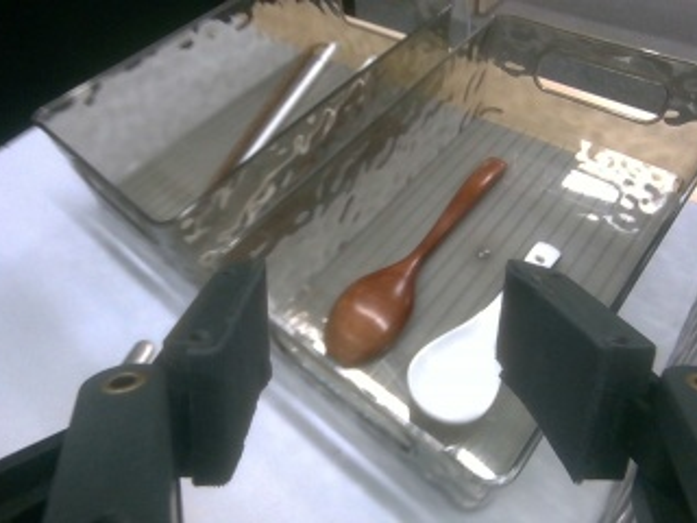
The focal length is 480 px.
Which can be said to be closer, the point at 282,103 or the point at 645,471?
the point at 645,471

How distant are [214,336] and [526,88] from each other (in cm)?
33.8

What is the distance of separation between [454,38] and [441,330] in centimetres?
21.7

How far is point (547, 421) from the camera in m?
0.08

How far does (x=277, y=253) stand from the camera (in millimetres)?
256

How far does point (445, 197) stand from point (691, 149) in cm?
15.1

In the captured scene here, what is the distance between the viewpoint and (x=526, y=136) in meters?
0.35

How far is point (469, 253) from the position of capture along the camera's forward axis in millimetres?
295

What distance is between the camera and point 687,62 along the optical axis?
0.26 metres

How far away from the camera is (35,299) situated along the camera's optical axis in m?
0.32

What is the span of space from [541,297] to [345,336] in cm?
18.0

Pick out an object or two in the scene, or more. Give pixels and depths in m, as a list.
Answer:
- wooden spoon [404,286]: 0.274 m
- white ceramic spoon [456,369]: 0.240 m

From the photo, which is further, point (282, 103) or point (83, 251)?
point (282, 103)

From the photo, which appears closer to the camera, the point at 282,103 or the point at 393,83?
the point at 393,83

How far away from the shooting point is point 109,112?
337 millimetres

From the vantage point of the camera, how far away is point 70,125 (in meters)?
0.32

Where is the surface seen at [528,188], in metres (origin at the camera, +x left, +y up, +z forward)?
(-0.121, 0.049, 0.321)

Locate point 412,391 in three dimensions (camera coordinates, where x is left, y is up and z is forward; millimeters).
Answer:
(-31, -63, 229)
